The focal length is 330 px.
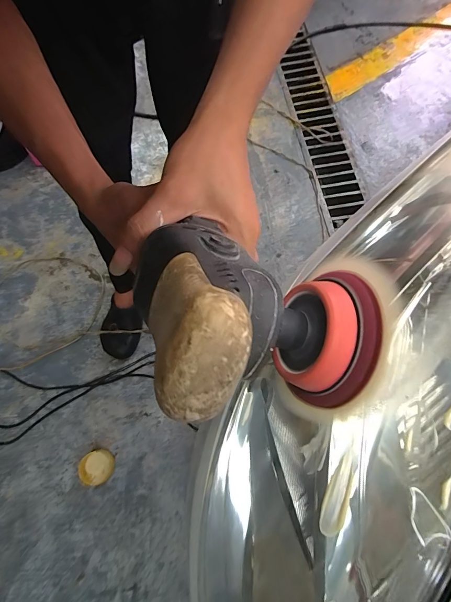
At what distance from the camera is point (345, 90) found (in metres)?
1.43

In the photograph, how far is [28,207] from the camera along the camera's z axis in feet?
3.84

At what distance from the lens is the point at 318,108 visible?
142.2 cm

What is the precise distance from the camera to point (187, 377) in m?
0.13

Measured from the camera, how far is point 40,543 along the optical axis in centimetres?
84.4

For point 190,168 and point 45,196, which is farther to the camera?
point 45,196

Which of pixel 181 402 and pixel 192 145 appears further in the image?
pixel 192 145

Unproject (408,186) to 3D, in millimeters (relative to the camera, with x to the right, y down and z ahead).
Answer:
(174, -109, 315)

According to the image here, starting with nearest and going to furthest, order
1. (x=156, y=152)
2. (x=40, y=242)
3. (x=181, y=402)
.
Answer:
1. (x=181, y=402)
2. (x=40, y=242)
3. (x=156, y=152)

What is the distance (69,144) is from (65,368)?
34.98 inches

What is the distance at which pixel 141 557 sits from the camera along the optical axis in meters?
0.84

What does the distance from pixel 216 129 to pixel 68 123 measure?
18.3 cm

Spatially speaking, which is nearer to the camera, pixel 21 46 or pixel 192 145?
pixel 192 145

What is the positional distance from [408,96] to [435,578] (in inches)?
69.08

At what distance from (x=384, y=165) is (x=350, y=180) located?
152mm

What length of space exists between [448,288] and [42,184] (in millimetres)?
1386

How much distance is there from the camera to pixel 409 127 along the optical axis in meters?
1.39

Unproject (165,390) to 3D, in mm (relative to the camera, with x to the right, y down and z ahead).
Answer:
(-25, 37, 135)

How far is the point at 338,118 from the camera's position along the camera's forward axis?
1.36 m

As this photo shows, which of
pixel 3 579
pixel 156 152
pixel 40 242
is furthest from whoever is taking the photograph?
pixel 156 152

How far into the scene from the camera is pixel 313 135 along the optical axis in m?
1.34

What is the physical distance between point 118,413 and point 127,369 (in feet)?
0.42

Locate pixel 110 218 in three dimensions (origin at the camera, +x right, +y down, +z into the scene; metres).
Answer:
(-0.106, -0.076, 0.303)
